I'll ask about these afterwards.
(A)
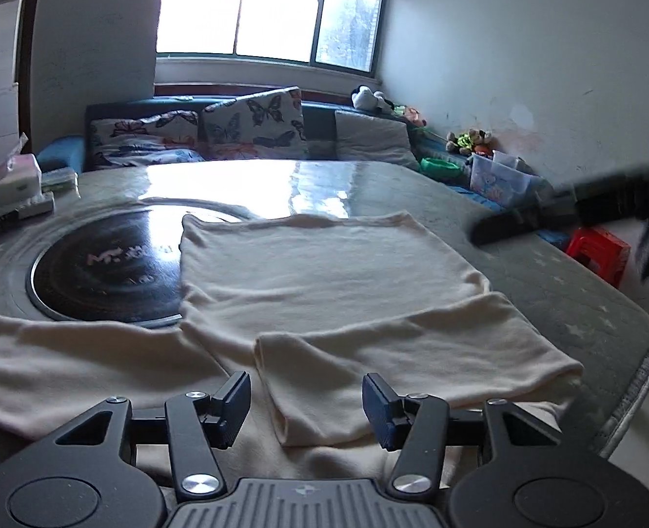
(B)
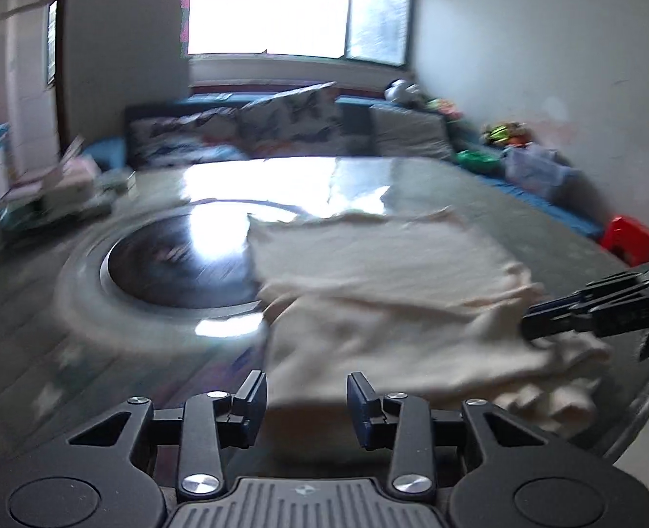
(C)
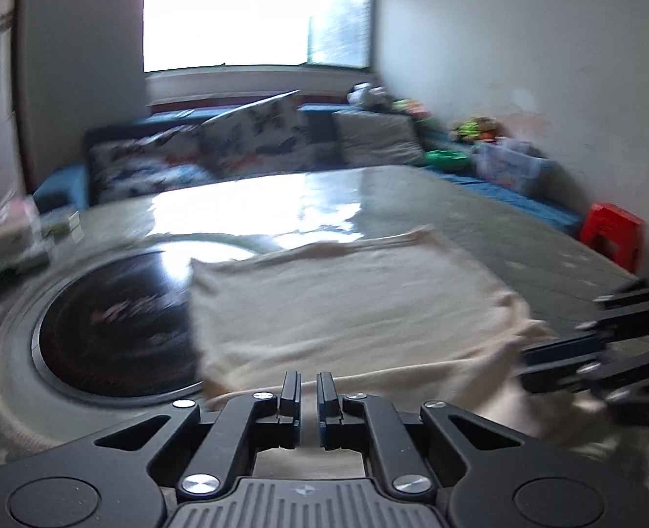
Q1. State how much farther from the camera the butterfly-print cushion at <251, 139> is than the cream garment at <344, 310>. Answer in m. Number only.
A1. 1.658

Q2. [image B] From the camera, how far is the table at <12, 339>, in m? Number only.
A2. 0.209

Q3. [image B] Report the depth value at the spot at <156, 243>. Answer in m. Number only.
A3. 0.374

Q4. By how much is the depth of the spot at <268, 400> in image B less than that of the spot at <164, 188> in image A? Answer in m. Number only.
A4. 0.322

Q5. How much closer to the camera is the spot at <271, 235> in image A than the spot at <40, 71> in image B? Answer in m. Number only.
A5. 2.224

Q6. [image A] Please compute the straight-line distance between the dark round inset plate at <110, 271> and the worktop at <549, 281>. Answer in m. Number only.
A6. 0.501

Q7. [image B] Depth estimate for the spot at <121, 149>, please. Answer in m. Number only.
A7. 1.544

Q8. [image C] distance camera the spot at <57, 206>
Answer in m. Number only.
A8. 1.065

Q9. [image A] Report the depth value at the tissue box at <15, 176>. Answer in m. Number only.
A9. 0.352

